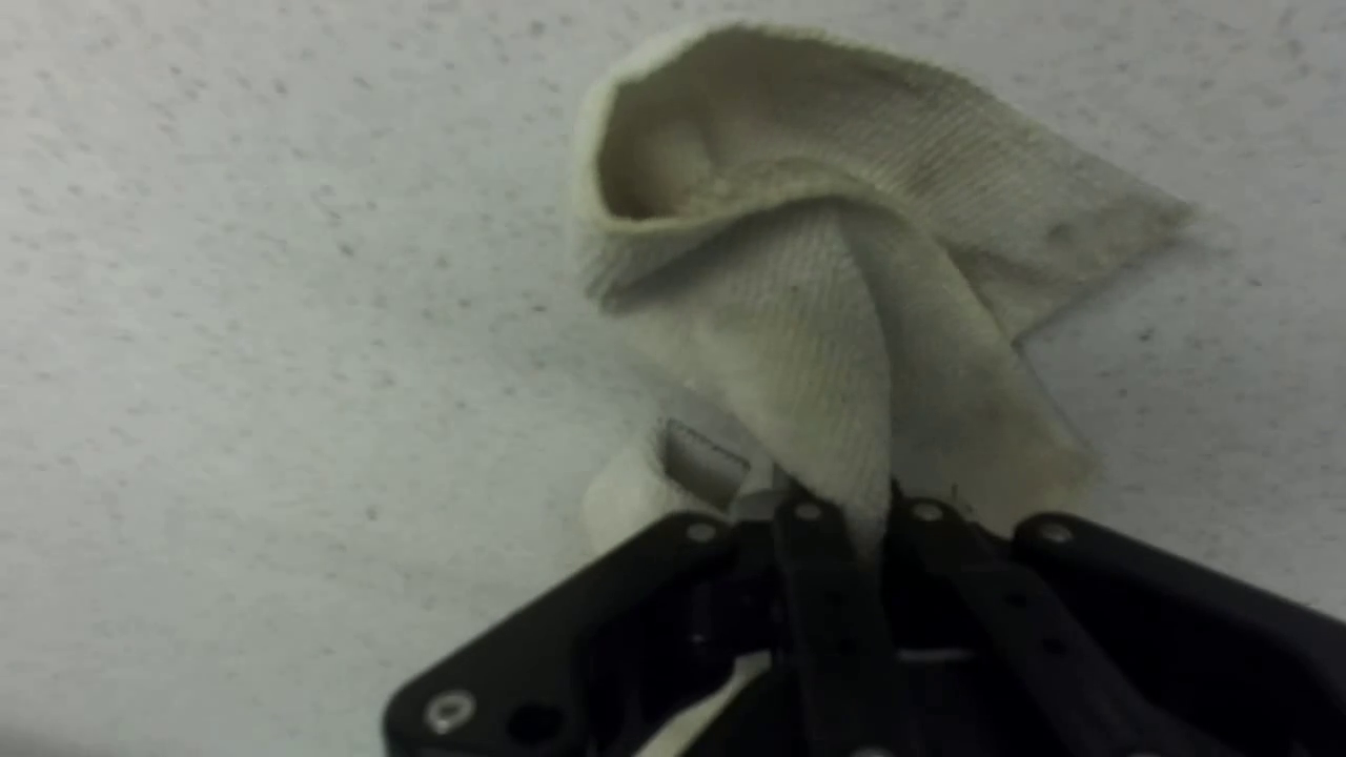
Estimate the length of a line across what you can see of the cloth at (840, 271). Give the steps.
Physical size: about 11.0 cm
Opposite edges: (580, 122), (1035, 382)
Apparent size = sqrt((1035 - 580)^2 + (382 - 122)^2) = 524 px
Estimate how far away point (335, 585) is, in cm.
22.2
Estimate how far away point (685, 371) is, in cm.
15.5
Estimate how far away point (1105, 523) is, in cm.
19.7
